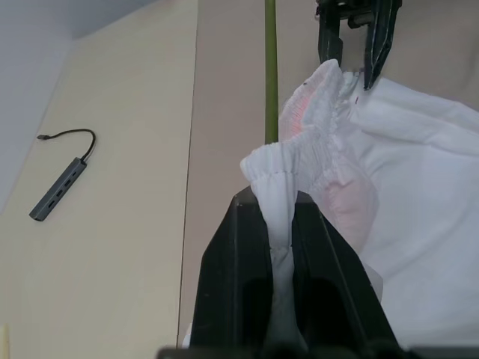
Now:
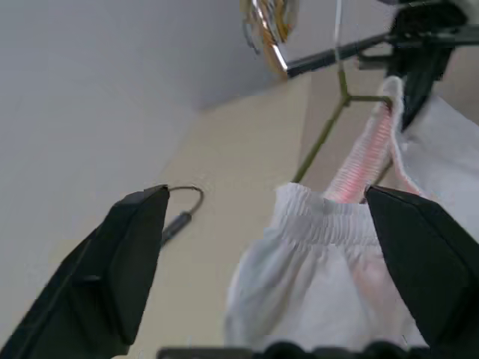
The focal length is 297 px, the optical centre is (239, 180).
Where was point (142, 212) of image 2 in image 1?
on the gripper
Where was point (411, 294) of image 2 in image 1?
on the gripper
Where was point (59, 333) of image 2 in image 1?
on the gripper
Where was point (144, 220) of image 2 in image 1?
on the gripper
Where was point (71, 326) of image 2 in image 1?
on the gripper
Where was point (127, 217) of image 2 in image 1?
on the gripper
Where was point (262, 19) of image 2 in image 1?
out of view
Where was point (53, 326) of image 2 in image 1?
on the gripper
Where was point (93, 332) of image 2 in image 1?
on the gripper
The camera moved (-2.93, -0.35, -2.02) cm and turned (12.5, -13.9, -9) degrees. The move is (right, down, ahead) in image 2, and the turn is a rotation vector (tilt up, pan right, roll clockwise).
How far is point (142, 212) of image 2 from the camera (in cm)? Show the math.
In image 1: it moves with the camera, so can't triangulate
Depth ≈ 7.8 cm
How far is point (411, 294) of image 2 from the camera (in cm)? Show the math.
In image 1: it moves with the camera, so can't triangulate
Depth ≈ 8.0 cm
